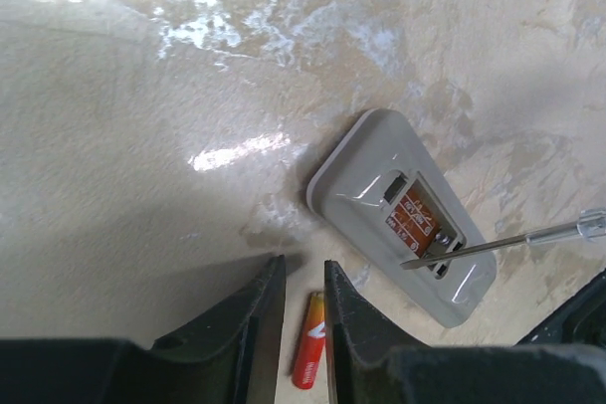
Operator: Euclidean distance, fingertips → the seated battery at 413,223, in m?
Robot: Around 0.049 metres
